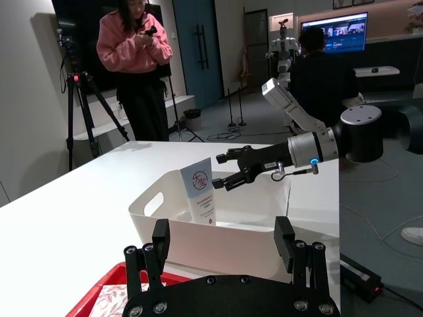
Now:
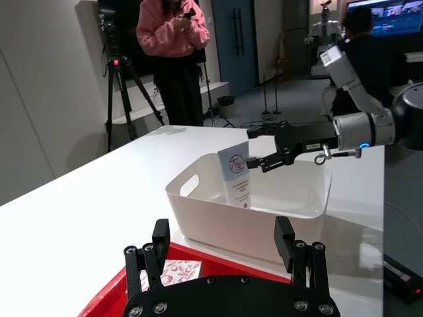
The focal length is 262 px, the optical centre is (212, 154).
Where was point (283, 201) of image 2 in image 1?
[247, 214]
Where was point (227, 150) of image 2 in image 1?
[189, 167]
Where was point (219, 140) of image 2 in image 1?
[184, 155]
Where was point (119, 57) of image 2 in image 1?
[80, 73]
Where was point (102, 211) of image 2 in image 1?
[62, 235]
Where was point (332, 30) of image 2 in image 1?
[290, 46]
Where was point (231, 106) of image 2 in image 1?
[198, 119]
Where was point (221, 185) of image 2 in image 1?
[186, 202]
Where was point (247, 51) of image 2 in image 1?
[211, 66]
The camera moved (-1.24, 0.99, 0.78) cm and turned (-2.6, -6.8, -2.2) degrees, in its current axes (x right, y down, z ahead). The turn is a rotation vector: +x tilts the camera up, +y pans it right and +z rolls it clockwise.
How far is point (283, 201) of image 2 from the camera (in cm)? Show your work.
Match in image 1: (247, 214)
Lens distortion: small
Corrected for the turn = (247, 214) rotated by (2.6, 6.8, 2.2) degrees = (277, 205)
Disparity in x = 277 - 283 = -6 px, too small to triangulate
Depth by eye ≈ 61.6 cm
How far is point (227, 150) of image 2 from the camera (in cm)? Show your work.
Match in image 1: (189, 167)
Lens distortion: small
Corrected for the turn = (189, 167) rotated by (2.6, 6.8, 2.2) degrees = (220, 155)
Disparity in x = 220 - 227 = -7 px, too small to triangulate
Depth by eye ≈ 51.1 cm
